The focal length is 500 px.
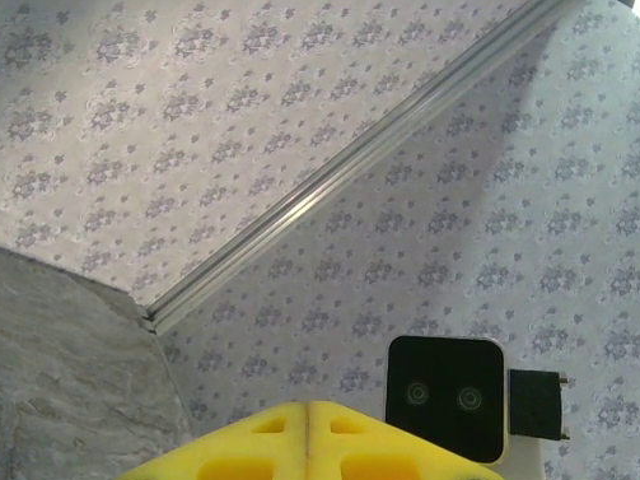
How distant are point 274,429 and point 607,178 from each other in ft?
2.635

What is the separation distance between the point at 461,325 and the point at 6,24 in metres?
0.666

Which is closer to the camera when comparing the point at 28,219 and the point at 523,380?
the point at 523,380

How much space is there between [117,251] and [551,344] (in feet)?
2.113

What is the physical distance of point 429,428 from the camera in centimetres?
17.6

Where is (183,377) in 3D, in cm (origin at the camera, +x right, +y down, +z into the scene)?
(-24.0, 24.2, 86.6)

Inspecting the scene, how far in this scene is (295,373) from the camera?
802 millimetres

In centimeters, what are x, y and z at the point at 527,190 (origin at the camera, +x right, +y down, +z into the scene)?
(31.8, -7.6, 78.0)

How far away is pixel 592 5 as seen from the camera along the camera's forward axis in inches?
33.25

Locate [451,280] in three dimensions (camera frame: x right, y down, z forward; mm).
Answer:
(199, 62, 772)

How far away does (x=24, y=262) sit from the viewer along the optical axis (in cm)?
63.7

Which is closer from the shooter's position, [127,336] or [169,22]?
[169,22]

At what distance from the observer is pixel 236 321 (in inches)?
34.25

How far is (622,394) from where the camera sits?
0.652 metres

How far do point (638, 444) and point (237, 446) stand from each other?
2.379 feet

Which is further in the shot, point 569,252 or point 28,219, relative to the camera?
point 569,252

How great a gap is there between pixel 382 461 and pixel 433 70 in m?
0.862

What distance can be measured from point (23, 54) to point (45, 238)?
266 millimetres

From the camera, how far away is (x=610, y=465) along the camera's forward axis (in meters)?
0.631

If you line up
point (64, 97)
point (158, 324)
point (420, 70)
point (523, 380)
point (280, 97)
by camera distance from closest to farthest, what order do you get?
point (523, 380) → point (64, 97) → point (280, 97) → point (420, 70) → point (158, 324)

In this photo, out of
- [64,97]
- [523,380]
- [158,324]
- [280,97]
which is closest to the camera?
[523,380]

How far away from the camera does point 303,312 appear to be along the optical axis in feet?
2.735

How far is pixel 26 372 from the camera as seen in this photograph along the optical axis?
0.513m
